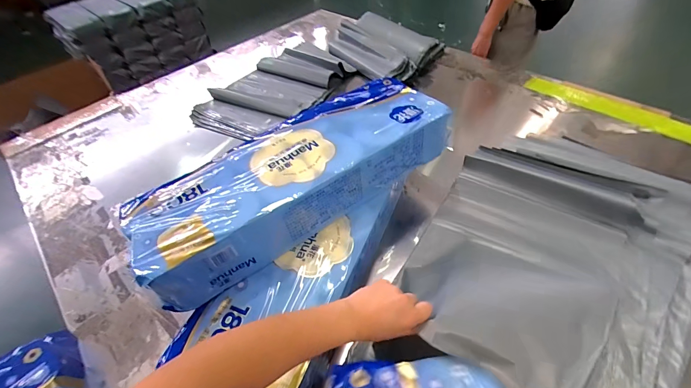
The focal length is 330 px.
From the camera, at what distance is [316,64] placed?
117.7 centimetres

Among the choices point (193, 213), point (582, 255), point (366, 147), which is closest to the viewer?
point (193, 213)

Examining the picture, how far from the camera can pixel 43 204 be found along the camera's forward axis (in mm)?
758

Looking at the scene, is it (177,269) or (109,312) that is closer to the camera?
(177,269)

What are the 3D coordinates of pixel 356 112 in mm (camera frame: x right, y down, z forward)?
(22, -165, 673)

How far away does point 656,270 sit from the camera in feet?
1.92

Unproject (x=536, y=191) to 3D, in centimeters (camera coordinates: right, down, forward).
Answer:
(41.2, -0.6, 72.1)

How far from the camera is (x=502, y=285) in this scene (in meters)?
0.56

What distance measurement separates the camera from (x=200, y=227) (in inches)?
19.10

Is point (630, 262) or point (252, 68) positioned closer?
point (630, 262)

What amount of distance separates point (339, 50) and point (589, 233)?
3.267 feet

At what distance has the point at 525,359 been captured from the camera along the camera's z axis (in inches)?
17.62

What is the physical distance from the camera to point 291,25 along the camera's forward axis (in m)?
1.53

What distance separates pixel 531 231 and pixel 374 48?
80.5cm

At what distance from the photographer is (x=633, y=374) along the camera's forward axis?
48.6 centimetres

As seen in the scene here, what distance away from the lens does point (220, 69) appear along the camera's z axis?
51.94 inches

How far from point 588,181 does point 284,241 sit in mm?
660

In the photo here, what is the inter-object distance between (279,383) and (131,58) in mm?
2713

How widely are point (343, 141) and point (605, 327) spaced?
489 mm

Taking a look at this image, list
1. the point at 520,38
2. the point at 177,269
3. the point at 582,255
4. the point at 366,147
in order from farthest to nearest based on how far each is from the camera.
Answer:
the point at 520,38 → the point at 582,255 → the point at 366,147 → the point at 177,269

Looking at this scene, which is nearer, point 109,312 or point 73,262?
point 109,312

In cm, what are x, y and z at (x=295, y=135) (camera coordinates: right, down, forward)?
(-9.3, -10.9, 62.0)

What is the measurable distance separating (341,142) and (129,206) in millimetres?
367
